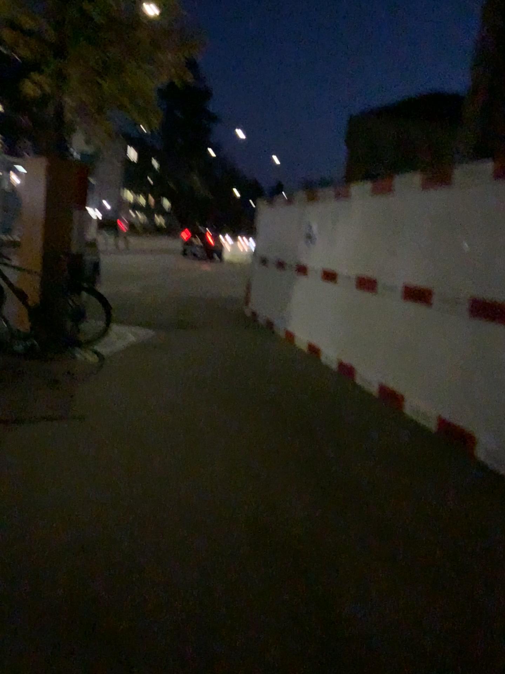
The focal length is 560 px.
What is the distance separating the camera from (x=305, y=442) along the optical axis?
13.2ft

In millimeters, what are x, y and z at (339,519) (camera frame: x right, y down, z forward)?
(460, 990, 2936)

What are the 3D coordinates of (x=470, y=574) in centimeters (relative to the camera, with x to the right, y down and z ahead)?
(99, 110, 253)

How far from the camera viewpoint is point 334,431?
4340 mm

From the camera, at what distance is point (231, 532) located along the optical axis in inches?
105

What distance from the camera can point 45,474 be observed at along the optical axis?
10.0 ft

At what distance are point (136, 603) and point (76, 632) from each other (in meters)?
0.25

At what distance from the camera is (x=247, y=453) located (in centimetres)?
370

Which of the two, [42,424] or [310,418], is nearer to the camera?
[42,424]

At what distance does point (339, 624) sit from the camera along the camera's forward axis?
2.10 meters

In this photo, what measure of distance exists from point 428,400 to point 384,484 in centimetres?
145

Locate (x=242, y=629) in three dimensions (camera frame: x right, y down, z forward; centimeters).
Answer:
(-3, 108, 202)

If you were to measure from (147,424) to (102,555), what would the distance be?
1682 mm

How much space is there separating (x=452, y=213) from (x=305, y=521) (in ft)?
9.24

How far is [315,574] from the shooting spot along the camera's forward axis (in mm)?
2408

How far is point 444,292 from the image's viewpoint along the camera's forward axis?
4559 millimetres

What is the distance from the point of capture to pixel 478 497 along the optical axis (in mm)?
3404

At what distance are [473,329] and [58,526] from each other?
3144mm

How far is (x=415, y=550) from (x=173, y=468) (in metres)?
1.41
